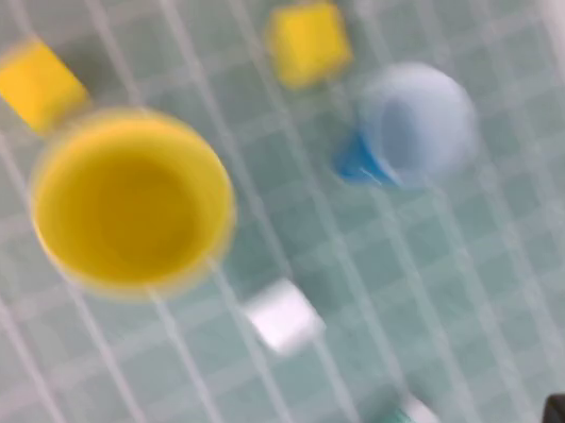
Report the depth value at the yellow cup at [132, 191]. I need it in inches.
14.1
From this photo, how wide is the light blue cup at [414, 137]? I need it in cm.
6.1
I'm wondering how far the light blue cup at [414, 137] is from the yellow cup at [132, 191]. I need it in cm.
15.7
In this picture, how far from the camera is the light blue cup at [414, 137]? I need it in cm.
34.4
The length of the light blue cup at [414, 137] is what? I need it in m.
0.094
